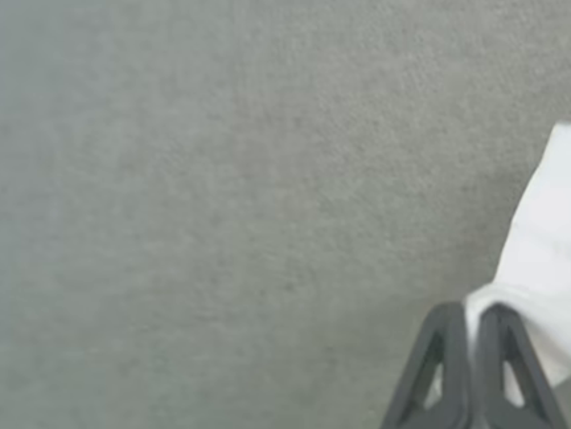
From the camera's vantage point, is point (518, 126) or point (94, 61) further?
point (94, 61)

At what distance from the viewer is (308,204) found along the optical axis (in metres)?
0.258

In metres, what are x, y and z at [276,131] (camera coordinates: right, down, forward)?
(-0.002, -0.033, 0.280)

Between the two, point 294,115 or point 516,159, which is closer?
point 516,159

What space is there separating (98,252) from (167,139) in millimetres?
53

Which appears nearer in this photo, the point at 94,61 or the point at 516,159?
the point at 516,159

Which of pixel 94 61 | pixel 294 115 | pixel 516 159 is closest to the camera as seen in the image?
pixel 516 159

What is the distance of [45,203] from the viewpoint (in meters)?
0.292

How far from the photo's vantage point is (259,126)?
0.283 meters

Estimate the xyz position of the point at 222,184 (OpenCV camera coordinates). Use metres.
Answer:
(-0.023, -0.011, 0.272)

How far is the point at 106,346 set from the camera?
0.251m

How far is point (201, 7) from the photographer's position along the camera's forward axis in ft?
1.093

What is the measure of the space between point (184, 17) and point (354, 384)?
0.197m

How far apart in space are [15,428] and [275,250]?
104mm

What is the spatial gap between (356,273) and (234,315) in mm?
45

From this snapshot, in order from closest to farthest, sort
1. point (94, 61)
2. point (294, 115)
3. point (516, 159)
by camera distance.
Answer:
point (516, 159) → point (294, 115) → point (94, 61)

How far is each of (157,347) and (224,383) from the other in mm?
28

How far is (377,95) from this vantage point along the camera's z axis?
0.277m

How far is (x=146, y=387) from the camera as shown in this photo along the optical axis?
240 mm

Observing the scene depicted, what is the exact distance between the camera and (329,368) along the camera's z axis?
224 millimetres

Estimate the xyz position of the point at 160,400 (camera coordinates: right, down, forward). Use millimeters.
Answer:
(-41, 63, 236)

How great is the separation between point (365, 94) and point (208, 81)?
69mm

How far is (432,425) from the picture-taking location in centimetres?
7.4
